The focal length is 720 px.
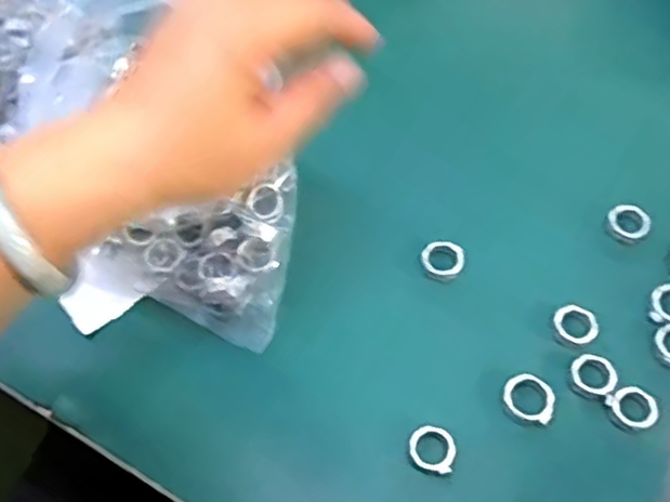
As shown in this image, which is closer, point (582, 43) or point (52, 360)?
point (52, 360)

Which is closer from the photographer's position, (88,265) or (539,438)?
(539,438)

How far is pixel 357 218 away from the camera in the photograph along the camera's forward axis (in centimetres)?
40.4

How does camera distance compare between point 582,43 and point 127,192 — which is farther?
point 582,43

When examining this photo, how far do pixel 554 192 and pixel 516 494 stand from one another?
0.563ft

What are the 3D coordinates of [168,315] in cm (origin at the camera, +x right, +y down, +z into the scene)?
(-8.9, 3.4, 38.3)

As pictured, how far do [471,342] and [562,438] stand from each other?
62mm

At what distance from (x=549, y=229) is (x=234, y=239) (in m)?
0.173

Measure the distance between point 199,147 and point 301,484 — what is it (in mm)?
167

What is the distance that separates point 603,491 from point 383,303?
136 mm

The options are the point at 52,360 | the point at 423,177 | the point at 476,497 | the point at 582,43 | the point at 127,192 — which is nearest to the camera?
the point at 127,192

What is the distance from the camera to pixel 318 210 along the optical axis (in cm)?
40.3

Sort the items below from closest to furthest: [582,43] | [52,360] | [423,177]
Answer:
[52,360]
[423,177]
[582,43]

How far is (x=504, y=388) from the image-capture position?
1.166ft

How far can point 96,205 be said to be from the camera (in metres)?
0.260

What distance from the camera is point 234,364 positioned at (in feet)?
1.203

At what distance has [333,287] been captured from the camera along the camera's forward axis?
38.4cm

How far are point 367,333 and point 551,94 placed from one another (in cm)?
20.0

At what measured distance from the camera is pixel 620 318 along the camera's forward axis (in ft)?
1.225

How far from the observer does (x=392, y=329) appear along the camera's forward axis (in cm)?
37.3

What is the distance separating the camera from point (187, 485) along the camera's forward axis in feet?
1.119

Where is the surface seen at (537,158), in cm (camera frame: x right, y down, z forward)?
(11.9, -5.4, 42.6)

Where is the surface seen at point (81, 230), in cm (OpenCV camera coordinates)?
(-9.4, -0.7, 26.6)
